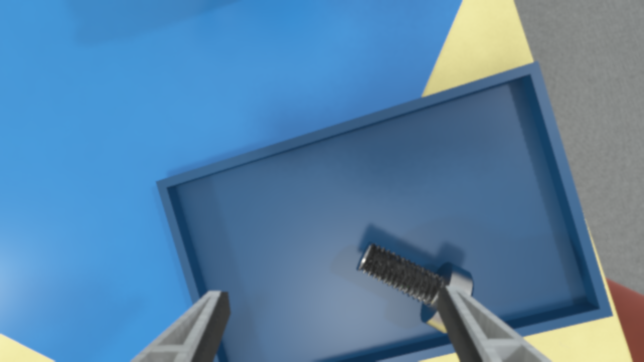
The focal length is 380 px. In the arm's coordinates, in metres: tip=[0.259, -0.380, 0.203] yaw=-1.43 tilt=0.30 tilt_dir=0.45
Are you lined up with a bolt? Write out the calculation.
Bolt: at (415, 280)
Spot straight below the gripper: (349, 231)
Gap right in the image: about 0.037 m
Gap up in the image: about -0.023 m
Image right, in the arm's axes = (cos(yaw), sin(yaw)) = (cos(-1.43), sin(-1.43)) = (0.140, -0.990)
Image up, in the arm's axes = (-sin(yaw), cos(yaw)) = (0.990, 0.140)
Move = gap right * image right + gap up * image up = 0.037 * (0.140, -0.990) + (-0.023) * (0.990, 0.140) = (-0.018, -0.040) m
New position = tip + move = (0.259, -0.380) + (-0.018, -0.040) = (0.241, -0.420) m
Length of the move = sqrt((-0.018)^2 + (-0.040)^2) = 0.044 m
Lined up (within 0.02 m)? 0.044 >= 0.02, so no
